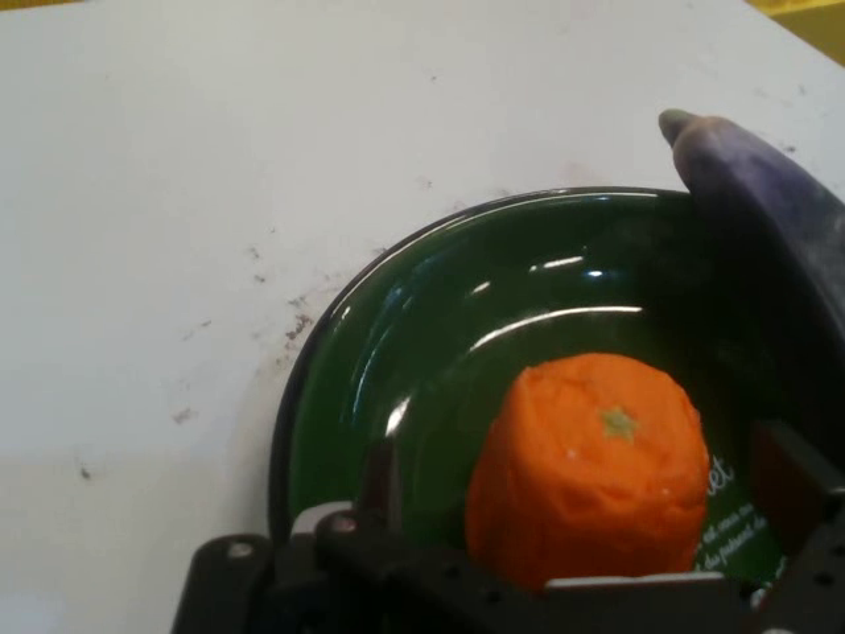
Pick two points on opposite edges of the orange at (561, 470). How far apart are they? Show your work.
Actual span ≈ 5.9 cm
Opposite edges: (471, 480), (708, 454)
Span in the image = √((708 - 471)² + (480 - 454)²) = 238 px
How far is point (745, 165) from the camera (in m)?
0.256
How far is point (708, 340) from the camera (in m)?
0.271
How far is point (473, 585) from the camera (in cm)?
10.7
